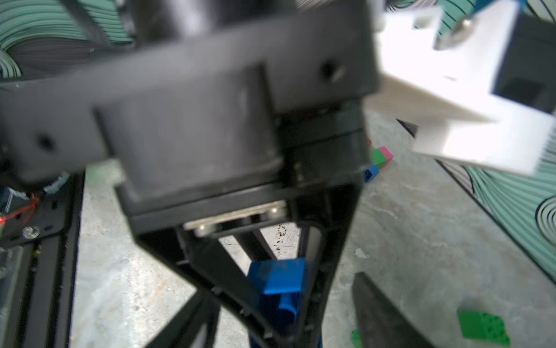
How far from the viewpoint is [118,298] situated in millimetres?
262

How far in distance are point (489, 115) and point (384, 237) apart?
34.7 cm

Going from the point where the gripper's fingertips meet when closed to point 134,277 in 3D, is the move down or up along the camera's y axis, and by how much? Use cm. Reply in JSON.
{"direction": "down", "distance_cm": 8.9}

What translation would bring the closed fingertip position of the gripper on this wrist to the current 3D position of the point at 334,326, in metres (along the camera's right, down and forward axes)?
(0.072, 0.153, 0.181)

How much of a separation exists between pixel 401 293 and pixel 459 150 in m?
0.332

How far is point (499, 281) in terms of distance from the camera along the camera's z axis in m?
0.346

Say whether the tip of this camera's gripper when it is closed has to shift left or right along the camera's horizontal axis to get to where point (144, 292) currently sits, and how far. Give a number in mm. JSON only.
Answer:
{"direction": "left", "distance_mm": 192}

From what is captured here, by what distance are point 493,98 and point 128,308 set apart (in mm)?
385

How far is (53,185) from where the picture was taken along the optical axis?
0.314 m

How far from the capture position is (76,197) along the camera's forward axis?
323 mm

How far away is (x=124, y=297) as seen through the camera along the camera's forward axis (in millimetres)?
263

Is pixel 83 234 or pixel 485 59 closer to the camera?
pixel 485 59

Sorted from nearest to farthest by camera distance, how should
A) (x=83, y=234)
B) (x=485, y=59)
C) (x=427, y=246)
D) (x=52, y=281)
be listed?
(x=485, y=59) < (x=52, y=281) < (x=83, y=234) < (x=427, y=246)

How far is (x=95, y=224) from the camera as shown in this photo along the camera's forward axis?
30.7 cm

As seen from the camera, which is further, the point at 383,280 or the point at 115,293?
the point at 383,280

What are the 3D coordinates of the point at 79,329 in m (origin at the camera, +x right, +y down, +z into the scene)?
(-0.253, 0.181, 0.241)

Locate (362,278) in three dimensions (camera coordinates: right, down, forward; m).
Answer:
(0.036, 0.045, 0.088)

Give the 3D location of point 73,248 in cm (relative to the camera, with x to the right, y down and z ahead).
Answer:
(-30.6, 10.4, 28.4)

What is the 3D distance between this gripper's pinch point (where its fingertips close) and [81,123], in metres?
0.092

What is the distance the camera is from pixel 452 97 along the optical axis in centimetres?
6.3

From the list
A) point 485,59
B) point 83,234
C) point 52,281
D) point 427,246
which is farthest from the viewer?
point 427,246

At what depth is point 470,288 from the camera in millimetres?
332

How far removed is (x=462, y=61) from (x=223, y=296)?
0.114 metres

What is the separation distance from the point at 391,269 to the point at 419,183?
0.210 metres

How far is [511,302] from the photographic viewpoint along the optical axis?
32.9 cm

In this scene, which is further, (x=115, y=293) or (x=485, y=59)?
(x=115, y=293)

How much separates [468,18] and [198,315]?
0.139 meters
